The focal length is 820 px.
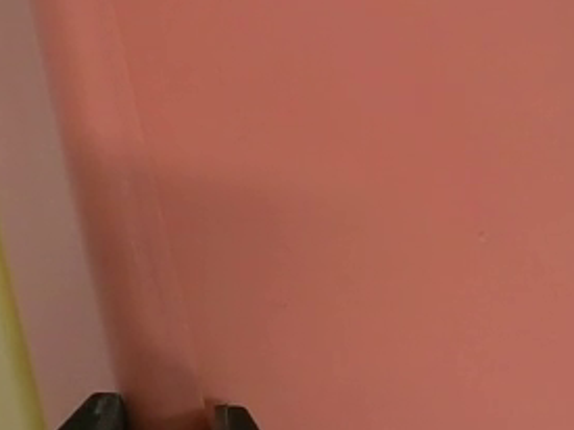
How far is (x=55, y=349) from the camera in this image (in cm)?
17.1

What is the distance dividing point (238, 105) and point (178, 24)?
0.018 m

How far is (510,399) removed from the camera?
0.185 meters

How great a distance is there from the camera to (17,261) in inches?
7.13

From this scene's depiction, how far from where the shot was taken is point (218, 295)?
5.90 inches

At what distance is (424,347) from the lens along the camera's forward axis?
6.83 inches

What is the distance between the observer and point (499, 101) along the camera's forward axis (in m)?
0.192

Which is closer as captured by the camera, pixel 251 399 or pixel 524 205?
pixel 251 399

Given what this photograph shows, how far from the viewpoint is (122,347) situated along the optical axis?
0.140 metres

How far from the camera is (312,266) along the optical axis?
0.161m

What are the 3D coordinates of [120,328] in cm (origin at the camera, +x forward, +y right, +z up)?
(14.0, -2.9, -2.0)

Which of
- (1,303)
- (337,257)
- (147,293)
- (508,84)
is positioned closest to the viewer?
(147,293)

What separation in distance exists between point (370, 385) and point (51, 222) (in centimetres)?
7.1

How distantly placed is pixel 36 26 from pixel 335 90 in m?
0.059

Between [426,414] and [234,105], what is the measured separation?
0.245 ft

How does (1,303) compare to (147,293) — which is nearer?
(147,293)

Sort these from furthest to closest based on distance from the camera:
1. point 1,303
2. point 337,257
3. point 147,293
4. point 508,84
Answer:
point 1,303 → point 508,84 → point 337,257 → point 147,293

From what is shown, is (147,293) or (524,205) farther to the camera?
(524,205)

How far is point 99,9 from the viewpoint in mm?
141

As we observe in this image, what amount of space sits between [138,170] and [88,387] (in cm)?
4.6

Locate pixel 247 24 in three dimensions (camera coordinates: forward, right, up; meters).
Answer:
(0.159, -0.008, 0.035)

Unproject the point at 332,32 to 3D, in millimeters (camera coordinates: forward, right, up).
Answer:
(169, 9, 35)

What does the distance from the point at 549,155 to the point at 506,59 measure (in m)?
0.025
